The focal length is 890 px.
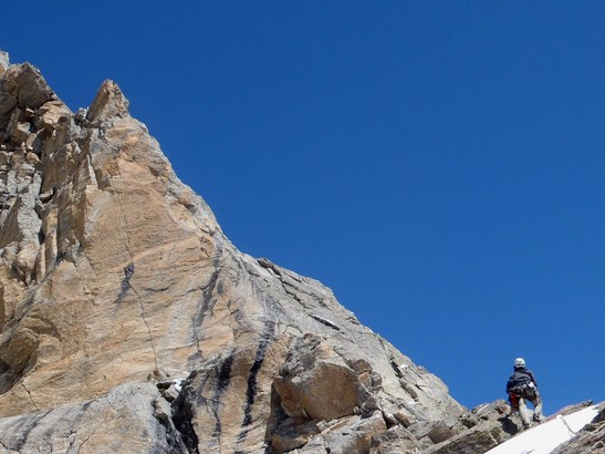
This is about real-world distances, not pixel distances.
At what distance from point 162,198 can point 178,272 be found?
487 centimetres

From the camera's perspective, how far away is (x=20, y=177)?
189 feet

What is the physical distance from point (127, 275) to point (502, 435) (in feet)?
84.4

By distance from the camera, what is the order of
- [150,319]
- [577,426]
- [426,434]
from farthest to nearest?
1. [150,319]
2. [426,434]
3. [577,426]

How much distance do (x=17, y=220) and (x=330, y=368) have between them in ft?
76.9

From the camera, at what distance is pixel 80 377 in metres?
38.3

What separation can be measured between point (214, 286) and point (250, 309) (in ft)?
8.15

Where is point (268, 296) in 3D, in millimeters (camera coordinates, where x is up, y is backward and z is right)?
(-3289, -42211, -1620)

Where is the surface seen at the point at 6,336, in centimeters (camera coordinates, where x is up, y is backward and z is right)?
(-497, -4084, -1345)

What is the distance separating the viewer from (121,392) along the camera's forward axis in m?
35.2

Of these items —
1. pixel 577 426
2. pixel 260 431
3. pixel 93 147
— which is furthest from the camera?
pixel 93 147

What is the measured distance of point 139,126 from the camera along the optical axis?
49.9m

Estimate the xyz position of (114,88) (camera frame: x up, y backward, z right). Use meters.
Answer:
(8.11, -53.29, -11.01)

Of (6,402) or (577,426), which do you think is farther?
(6,402)

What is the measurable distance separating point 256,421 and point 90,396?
7.76 metres

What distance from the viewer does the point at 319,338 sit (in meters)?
36.5

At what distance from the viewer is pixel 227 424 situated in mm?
33702

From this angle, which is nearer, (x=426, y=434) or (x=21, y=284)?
(x=426, y=434)

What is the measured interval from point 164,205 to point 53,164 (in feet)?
39.7

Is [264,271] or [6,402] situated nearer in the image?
[6,402]

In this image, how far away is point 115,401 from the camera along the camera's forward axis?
3431cm

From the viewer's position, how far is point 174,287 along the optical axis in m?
41.8

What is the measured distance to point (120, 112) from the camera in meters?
51.5
